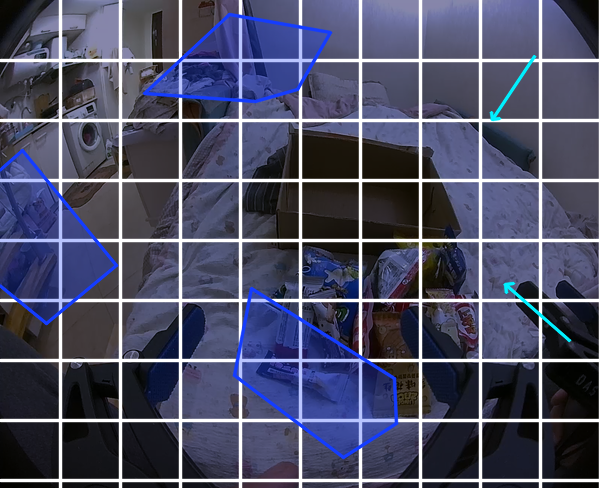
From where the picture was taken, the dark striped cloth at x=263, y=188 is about 43 cm away.
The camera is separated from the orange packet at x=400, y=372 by 18 cm.
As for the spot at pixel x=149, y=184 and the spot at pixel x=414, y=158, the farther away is the spot at pixel x=149, y=184.
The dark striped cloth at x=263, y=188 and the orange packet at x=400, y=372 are 38 cm apart.
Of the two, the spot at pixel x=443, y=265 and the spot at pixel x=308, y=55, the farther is the spot at pixel x=308, y=55.
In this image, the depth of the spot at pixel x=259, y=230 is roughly 39 cm.
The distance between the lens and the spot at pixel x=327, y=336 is 22 cm.
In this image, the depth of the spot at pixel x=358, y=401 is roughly 19 cm.
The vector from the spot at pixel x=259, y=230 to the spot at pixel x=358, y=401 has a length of 30 cm.
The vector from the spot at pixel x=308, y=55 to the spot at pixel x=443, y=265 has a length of 177 cm.
